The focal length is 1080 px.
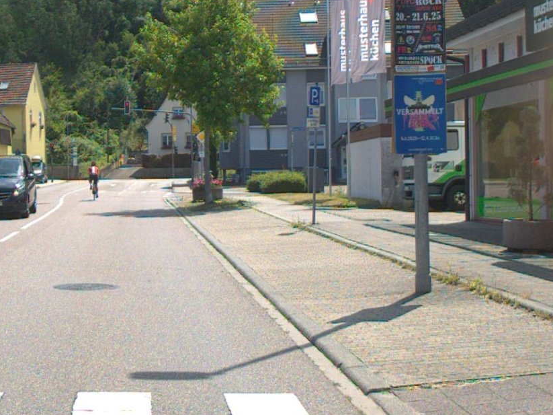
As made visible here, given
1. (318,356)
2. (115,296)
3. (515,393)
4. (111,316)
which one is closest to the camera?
(515,393)

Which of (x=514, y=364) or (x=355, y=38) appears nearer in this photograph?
(x=514, y=364)

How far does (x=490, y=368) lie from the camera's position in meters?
8.16

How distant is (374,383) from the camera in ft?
25.8

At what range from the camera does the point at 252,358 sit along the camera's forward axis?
9.03 metres

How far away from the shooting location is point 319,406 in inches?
281

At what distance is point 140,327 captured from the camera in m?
10.3

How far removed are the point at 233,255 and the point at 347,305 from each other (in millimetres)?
6664

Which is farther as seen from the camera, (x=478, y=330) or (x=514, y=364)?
(x=478, y=330)

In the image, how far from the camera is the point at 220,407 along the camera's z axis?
703cm

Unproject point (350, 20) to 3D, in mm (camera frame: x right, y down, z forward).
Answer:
(2418, -5887, 36156)

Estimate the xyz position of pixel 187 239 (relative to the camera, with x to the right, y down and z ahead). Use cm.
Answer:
(-188, 64, 2288)

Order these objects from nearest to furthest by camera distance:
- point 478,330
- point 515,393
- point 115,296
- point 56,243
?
1. point 515,393
2. point 478,330
3. point 115,296
4. point 56,243

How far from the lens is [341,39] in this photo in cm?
3933

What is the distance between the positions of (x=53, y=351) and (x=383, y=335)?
115 inches

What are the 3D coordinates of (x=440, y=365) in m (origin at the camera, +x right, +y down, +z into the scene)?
(1.21, 1.12, 8.38)

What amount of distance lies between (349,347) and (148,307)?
3297 millimetres

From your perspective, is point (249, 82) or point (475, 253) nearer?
point (475, 253)

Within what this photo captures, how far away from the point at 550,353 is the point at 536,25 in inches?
344

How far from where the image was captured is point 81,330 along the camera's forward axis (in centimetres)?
998

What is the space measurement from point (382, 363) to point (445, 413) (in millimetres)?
1513

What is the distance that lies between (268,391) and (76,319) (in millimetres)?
3780

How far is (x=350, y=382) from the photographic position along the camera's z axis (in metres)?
8.02
